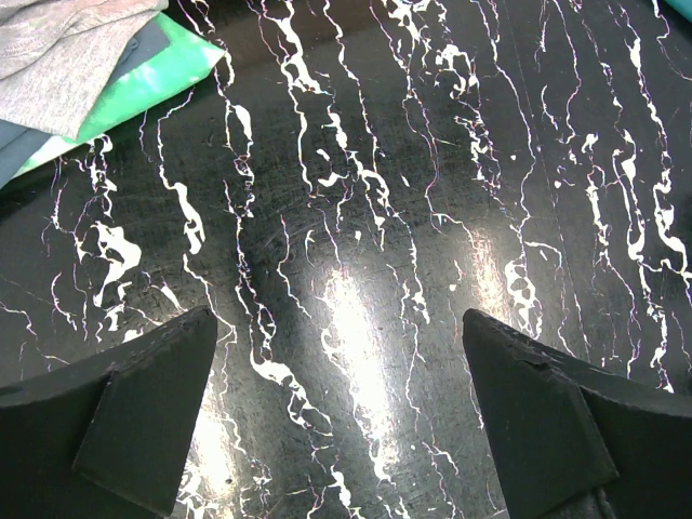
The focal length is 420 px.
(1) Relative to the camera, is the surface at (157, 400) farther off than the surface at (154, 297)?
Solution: nope
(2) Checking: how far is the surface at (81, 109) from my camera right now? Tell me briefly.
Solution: Approximately 0.249 m.
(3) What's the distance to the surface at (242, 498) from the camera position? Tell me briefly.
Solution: That's 0.308 m.
